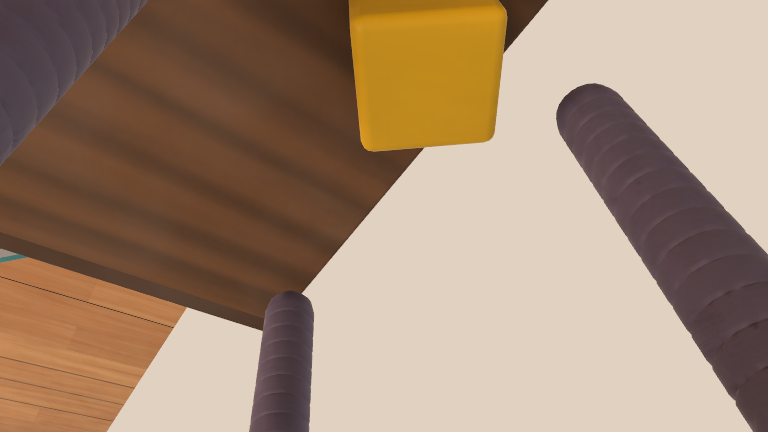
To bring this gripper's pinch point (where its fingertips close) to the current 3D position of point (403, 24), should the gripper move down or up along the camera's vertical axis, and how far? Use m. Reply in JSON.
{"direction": "up", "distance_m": 0.021}

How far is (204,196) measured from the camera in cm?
17.1

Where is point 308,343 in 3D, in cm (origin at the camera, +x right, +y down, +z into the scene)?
(-2.4, 4.1, 15.9)

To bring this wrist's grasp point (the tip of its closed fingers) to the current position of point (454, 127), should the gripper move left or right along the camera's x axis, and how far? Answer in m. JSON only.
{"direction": "right", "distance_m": 0.029}

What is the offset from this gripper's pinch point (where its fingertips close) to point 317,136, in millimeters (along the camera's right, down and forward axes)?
(-10, -6, 19)

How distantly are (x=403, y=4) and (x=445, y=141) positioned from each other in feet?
0.110

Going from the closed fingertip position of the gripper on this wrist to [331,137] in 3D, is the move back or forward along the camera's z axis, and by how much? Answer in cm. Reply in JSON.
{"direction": "forward", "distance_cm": 1.9}

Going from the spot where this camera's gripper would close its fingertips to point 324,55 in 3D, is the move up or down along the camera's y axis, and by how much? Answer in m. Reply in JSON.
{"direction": "up", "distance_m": 0.027}

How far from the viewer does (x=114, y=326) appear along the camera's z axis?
145.9 centimetres

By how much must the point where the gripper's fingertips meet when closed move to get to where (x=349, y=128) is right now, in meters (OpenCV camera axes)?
(0.001, -0.009, 0.018)

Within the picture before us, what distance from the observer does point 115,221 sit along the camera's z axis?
0.175 meters

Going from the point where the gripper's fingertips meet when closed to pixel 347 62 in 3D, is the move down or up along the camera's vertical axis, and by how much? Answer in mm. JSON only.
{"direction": "up", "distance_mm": 25}

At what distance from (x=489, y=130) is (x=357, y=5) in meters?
0.043

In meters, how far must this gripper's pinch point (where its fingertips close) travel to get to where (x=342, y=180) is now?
0.032

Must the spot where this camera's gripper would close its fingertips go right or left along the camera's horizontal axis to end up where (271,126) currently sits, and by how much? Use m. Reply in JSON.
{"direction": "left", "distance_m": 0.024}

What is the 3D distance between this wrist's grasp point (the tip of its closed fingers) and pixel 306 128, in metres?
0.023

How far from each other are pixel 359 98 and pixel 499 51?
33 mm

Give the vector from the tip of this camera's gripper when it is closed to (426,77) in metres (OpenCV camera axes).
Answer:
(0.021, -0.012, -0.029)

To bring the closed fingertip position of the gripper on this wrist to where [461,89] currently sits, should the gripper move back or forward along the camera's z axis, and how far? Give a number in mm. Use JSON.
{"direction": "back", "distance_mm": 26}

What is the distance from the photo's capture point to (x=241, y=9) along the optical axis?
0.131 meters
